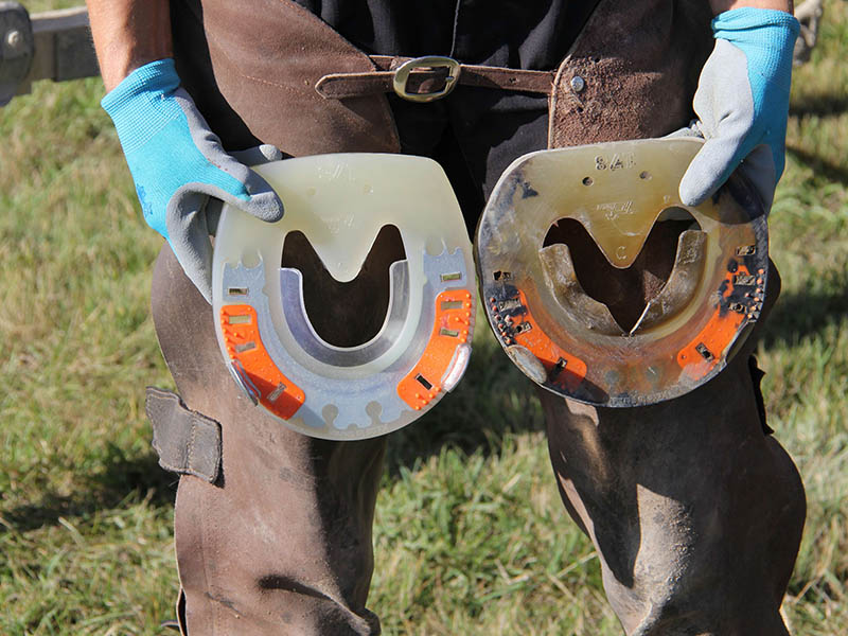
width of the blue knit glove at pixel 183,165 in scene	4 in
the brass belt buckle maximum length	2 in
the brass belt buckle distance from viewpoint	41 in
